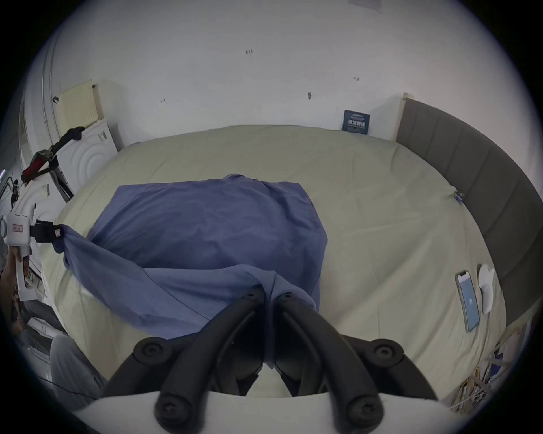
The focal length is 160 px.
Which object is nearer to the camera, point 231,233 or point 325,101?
point 231,233

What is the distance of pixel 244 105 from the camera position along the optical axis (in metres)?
0.798

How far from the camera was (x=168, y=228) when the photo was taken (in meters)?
0.280

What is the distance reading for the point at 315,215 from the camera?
284 mm

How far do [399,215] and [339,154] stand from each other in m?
0.300

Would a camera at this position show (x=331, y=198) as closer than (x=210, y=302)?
No

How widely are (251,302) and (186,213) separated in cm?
28.4

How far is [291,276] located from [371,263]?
14.0 centimetres

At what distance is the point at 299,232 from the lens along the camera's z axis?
0.850 feet

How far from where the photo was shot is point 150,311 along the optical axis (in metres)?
0.165

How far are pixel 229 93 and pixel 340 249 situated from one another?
3.270 feet

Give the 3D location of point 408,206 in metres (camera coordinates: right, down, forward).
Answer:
(0.342, -0.027, 0.306)

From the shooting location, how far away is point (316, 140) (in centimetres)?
59.8

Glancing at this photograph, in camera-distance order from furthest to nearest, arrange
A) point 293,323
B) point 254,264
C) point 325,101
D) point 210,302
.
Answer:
point 325,101 > point 254,264 > point 210,302 > point 293,323

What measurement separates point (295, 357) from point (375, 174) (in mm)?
493

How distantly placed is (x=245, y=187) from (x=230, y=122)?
0.795 meters

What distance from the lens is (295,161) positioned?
456 mm

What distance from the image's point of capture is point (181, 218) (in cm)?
29.9

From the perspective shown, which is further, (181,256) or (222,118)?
(222,118)

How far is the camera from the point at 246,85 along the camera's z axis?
0.710 metres

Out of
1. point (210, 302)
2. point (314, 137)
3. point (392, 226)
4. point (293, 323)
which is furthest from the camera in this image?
point (314, 137)

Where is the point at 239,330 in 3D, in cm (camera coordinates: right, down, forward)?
(-1.5, 5.3, 6.3)

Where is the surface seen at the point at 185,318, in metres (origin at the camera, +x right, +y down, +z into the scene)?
(-0.112, 0.132, 0.162)
